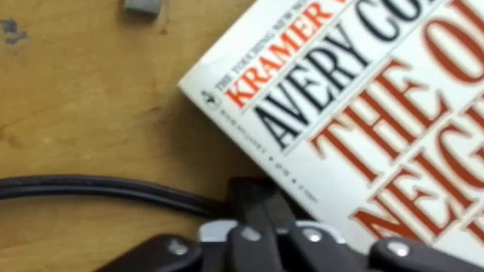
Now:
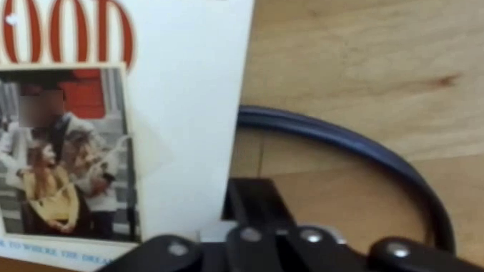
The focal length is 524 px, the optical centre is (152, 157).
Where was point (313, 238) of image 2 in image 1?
on the gripper
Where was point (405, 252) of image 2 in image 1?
on the gripper
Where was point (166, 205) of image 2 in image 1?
out of view
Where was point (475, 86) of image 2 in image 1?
out of view
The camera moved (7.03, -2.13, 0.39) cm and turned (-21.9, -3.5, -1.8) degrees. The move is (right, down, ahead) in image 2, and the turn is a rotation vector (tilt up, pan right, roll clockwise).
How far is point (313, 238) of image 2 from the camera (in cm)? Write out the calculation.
In image 1: it moves with the camera, so can't triangulate
Depth by eye ≈ 12.7 cm
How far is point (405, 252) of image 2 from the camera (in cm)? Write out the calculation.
In image 1: it moves with the camera, so can't triangulate
Depth by eye ≈ 11.8 cm
